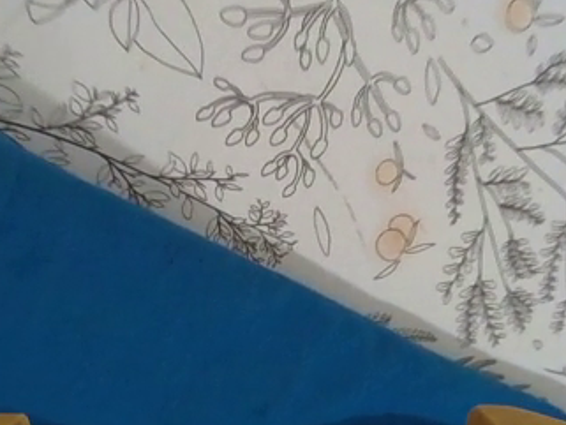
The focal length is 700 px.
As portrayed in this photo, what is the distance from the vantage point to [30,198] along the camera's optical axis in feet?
0.438

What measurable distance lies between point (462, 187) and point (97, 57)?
0.105m

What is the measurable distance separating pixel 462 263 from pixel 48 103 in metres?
0.123

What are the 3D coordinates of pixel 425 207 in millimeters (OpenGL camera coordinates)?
(38, 2, -191)

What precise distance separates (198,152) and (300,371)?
0.060m

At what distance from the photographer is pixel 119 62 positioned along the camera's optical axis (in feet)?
0.481

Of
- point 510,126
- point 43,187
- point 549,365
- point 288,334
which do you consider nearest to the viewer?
point 43,187

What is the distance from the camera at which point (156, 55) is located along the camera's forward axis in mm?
149

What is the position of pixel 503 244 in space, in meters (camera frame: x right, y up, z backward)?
(0.064, -0.009, -0.206)

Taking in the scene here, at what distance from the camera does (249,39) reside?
157mm

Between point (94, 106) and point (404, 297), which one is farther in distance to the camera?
point (404, 297)

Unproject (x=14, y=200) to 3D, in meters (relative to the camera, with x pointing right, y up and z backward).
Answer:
(-0.052, 0.002, -0.131)

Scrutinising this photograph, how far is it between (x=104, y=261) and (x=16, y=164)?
0.028 metres

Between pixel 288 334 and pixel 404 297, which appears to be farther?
pixel 404 297

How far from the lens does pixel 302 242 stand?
179 mm

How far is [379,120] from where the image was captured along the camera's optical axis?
0.581 feet

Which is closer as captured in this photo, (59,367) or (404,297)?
(59,367)

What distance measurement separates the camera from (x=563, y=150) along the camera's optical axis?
205mm

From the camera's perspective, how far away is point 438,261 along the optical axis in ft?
0.652

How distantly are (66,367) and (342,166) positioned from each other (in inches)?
3.22

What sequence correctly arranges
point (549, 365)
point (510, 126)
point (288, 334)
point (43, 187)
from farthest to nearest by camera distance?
point (549, 365), point (510, 126), point (288, 334), point (43, 187)

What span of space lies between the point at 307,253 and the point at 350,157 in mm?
27

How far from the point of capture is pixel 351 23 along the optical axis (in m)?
0.166
